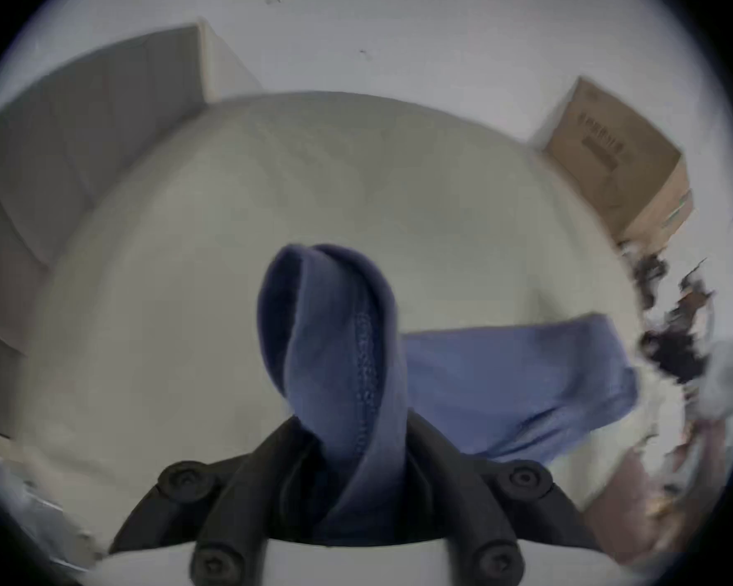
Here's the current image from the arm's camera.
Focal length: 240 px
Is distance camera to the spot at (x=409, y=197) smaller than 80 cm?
Yes.
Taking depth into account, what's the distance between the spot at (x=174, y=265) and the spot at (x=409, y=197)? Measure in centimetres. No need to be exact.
My estimate is 33 cm.
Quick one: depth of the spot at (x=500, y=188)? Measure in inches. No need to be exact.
18 in, roughly.
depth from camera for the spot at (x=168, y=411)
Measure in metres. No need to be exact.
0.13 m.
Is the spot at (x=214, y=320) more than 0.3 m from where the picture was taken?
No.
